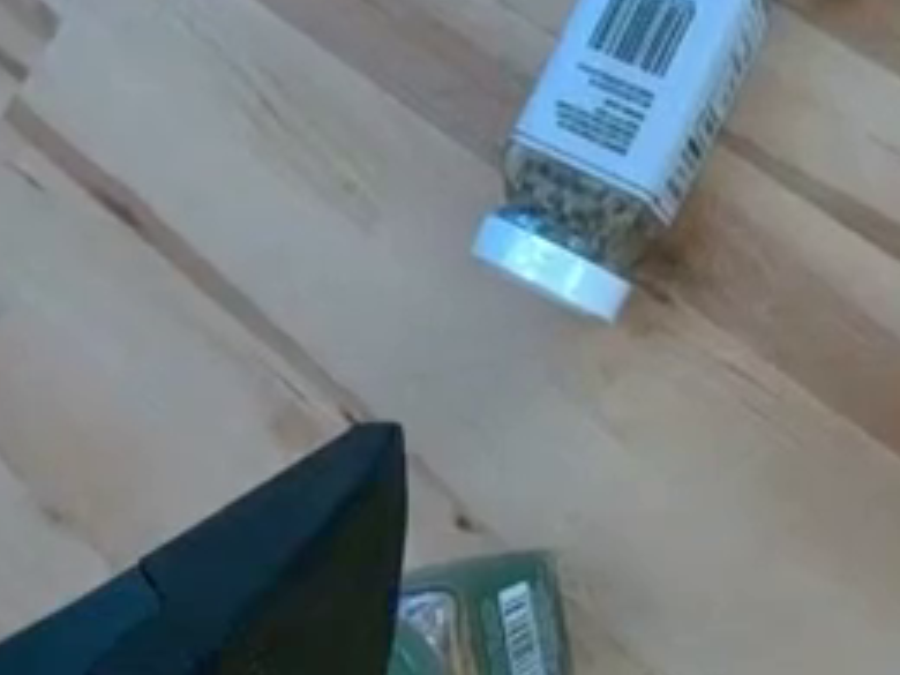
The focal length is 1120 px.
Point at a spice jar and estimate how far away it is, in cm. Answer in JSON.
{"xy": [649, 64], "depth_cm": 29.0}
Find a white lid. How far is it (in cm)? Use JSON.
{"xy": [510, 250], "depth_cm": 29.4}
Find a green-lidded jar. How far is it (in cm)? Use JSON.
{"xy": [479, 635], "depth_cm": 25.9}
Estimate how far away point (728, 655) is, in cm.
31.0
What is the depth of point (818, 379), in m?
0.313
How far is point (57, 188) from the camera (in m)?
0.385
